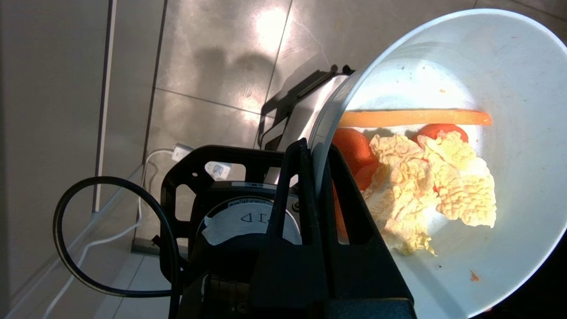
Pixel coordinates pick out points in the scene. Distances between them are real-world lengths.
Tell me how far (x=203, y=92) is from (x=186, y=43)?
0.165 m

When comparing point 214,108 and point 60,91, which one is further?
point 214,108

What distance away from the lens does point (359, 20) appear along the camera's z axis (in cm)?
102.9

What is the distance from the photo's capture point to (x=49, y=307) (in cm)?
57.1

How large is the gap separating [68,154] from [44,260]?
7.45 inches

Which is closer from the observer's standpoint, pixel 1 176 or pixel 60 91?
pixel 1 176

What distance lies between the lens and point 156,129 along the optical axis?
109.5 centimetres

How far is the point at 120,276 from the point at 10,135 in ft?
2.712

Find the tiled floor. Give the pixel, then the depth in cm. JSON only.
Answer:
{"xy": [218, 47], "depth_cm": 102.3}

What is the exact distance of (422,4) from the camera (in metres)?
1.025

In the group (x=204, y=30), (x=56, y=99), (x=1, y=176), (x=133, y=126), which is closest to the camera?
(x=1, y=176)

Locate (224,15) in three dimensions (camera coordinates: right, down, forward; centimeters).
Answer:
(-19.1, -46.0, 99.1)

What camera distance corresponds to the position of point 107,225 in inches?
31.69

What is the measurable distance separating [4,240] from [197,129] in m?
0.727

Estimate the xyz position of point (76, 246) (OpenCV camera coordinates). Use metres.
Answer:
(-0.435, 0.183, 0.639)

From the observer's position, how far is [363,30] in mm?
1041

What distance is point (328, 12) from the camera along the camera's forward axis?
1012 millimetres

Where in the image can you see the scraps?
(428,180)

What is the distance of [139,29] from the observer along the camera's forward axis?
749 mm

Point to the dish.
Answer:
(519, 147)
